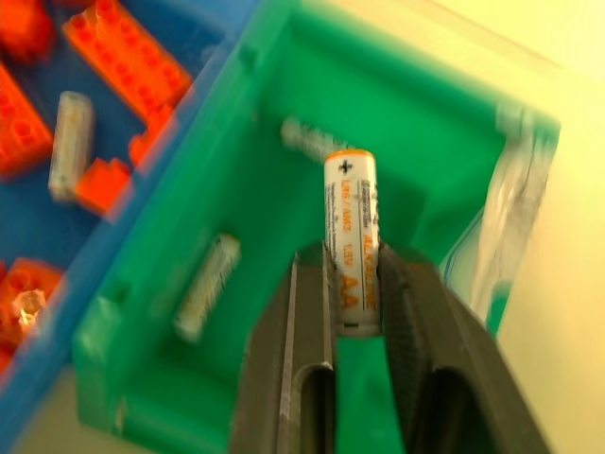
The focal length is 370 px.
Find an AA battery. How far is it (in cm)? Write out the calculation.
Pixel: (351, 242)
Edge pixels: (350, 149), (354, 336)
Size in pixels = √((354 − 350)² + (336 − 149)²) = 187 px
Physical size ≈ 4.8 cm
Distance from the camera = focal length × physical size / size in pixels = 370 × 4.8 / 187 = 9.5 cm
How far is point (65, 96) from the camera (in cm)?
17.8
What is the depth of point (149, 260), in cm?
11.1
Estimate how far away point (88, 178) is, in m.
0.163
